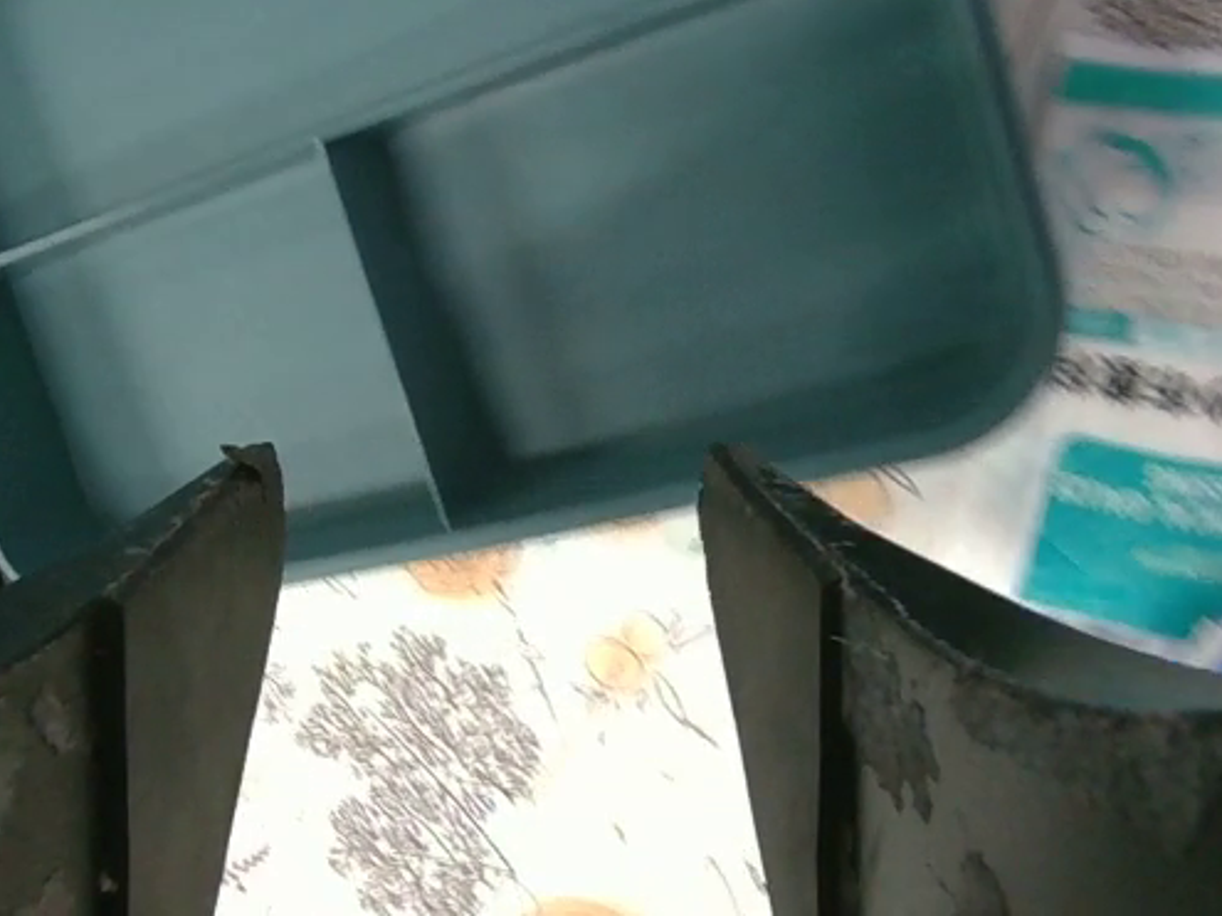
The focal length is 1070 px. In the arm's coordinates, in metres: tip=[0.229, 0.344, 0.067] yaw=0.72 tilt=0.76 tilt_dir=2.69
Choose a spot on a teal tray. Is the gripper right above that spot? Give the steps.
Teal tray: at (423, 114)
Spot straight below the gripper: (603, 374)
Gap right in the image ≈ -0.037 m
Gap up in the image ≈ 0.049 m
Image right, in the arm's axes = (cos(yaw), sin(yaw)) = (cos(0.72), sin(0.72)) = (0.752, 0.659)
Image up, in the arm's axes = (-sin(yaw), cos(yaw)) = (-0.659, 0.752)
Move = gap right × image right + gap up × image up = -0.037 × (0.752, 0.659) + 0.049 × (-0.659, 0.752) = (-0.060, 0.012) m
Target = tip + move = (0.229, 0.344) + (-0.060, 0.012) = (0.169, 0.356) m
Length of the move = √((-0.060)² + 0.012²) = 0.061 m
Lined up (within 0.02 m)? 0.061 ≥ 0.02, so no
